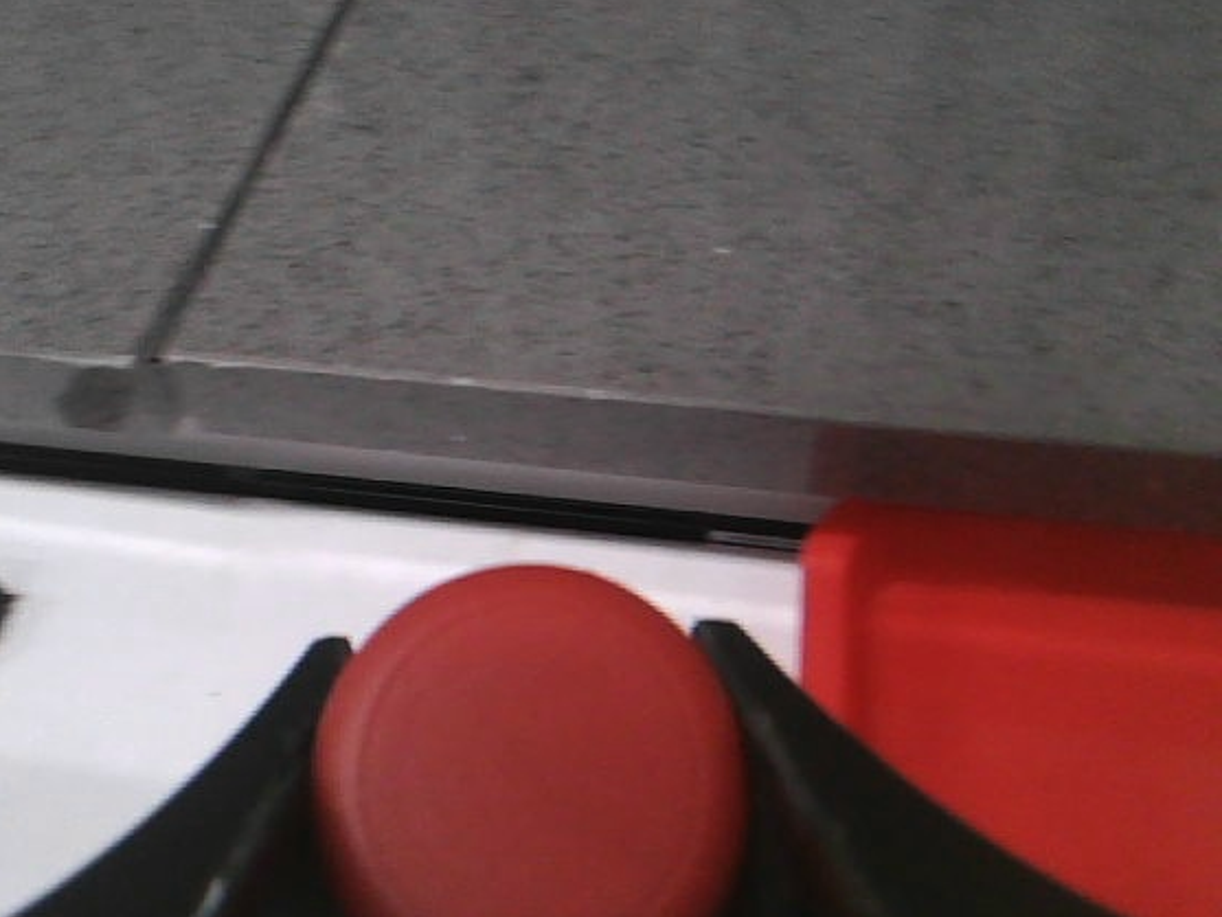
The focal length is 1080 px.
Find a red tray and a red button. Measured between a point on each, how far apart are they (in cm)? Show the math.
Red tray: at (1030, 663), depth ≈ 33.7 cm
Red button: at (532, 804), depth ≈ 8.5 cm
Gap across the image ≈ 16.5 cm
Depth gap = 33.7 - 8.5 = 25.2 cm
Total distance = √(gap across the image² + depth gap²) = √(16.5² + 25.2²) = 30.1 cm
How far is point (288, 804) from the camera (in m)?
0.082
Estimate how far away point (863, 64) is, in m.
0.381
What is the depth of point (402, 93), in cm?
39.8
